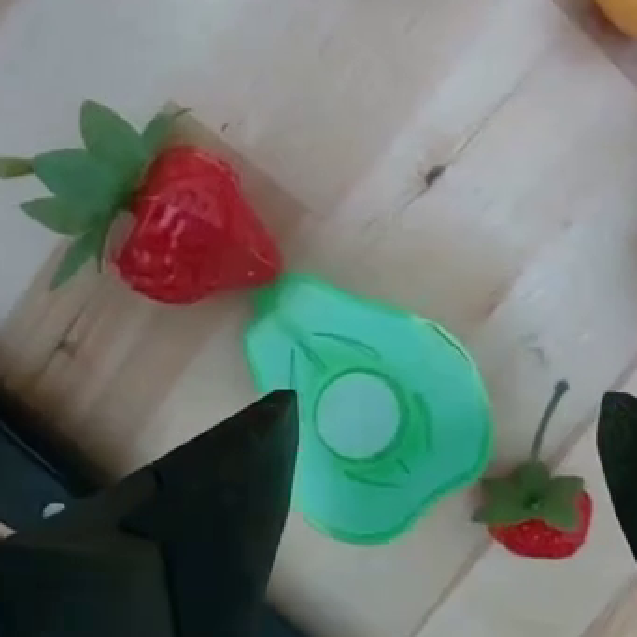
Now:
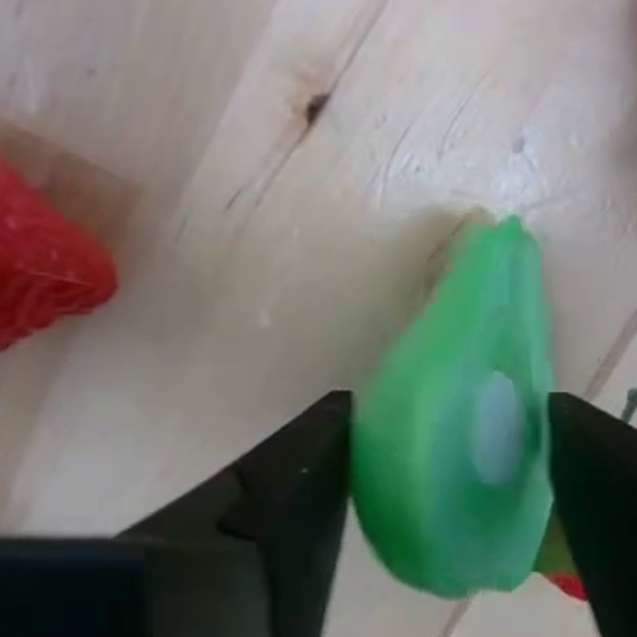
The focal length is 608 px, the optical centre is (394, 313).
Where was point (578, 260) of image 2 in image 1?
[596, 316]
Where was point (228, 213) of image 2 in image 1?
[361, 236]
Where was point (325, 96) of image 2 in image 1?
[442, 168]
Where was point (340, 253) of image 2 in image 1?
[431, 278]
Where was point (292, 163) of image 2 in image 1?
[411, 210]
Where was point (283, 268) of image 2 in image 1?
[389, 281]
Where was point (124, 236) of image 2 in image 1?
[287, 238]
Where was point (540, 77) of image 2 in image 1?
[590, 182]
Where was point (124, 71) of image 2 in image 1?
[315, 129]
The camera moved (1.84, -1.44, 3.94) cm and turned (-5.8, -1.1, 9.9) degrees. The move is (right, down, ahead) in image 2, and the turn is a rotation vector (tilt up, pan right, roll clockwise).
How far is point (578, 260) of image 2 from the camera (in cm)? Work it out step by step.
Match in image 1: (596, 316)
Lens distortion: small
Corrected for the turn = (596, 316) rotated by (5.8, 1.1, -9.9) degrees = (603, 218)
Shift in y = 218 - 260 = -42 px
Pixels from centre = 218 - 313 = -95 px
Depth = (focal length * move down - pixels from centre * move ahead) / shift = (608 * (-1.44) - (-95) * 3.94) / (-42) = (-875.52 - (-374.3)) / (-42) = -501.22 / (-42) = 11.9 cm
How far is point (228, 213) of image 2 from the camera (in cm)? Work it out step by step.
Match in image 1: (361, 236)
Lens distortion: small
Corrected for the turn = (361, 236) rotated by (5.8, 1.1, -9.9) degrees = (354, 179)
Shift in x = 354 - 228 = 126 px
Pixels from centre = 354 - 394 = -40 px
Depth = (focal length * move right - pixels from centre * move ahead) / shift = (608 * 1.84 - (-40) * 3.94) / 126 = (1118.72 - (-157.6)) / 126 = 1276.32 / 126 = 10.1 cm
